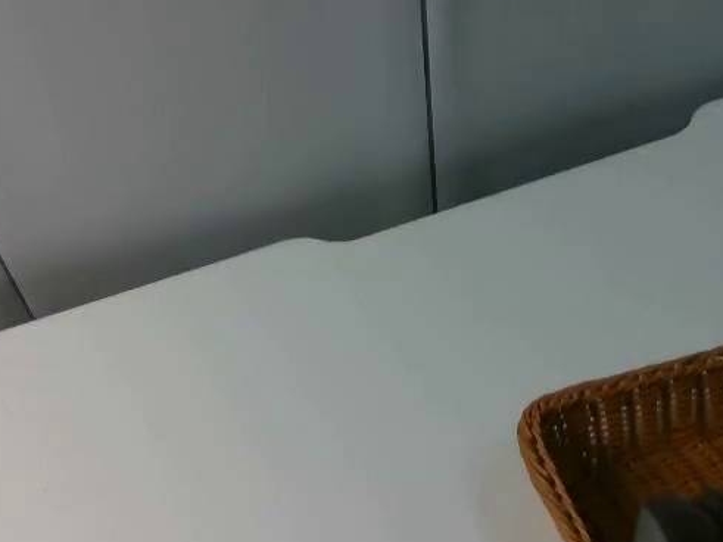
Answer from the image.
Operator: Estimate how far from the lens the grey partition wall @ (177,105) is.
Robot: Roughly 29.2 in
Operator: Give me the range from the camera to the spot at (492,312).
Robot: Roughly 28.6 in
Operator: What's the straight distance from the grey partition wall @ (177,105) over to the spot at (648,402)?
Robot: Roughly 17.0 in
Operator: Of the spot at (648,402) and the spot at (411,307), which is a longer way from the camera?
Robot: The spot at (411,307)
Operator: Give me the range from the camera to the spot at (532,536).
Robot: Roughly 22.6 in
Operator: What depth does the camera see the spot at (105,86) at?
Robot: Roughly 28.0 in
Operator: Need depth of the spot at (527,53) from the camera.
Robot: Roughly 32.0 in
Operator: More than 21 in between the camera and the spot at (327,289)?
Robot: Yep
